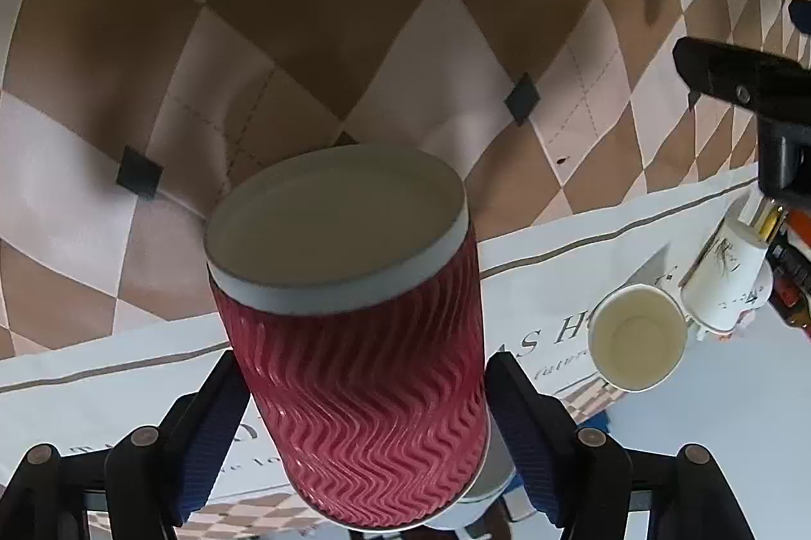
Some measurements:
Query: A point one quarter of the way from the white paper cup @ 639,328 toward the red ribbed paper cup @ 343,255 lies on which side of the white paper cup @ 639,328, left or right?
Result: left
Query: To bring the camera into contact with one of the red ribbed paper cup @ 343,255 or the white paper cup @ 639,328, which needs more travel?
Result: the white paper cup
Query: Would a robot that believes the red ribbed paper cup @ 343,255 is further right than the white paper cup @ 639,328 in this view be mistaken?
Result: yes
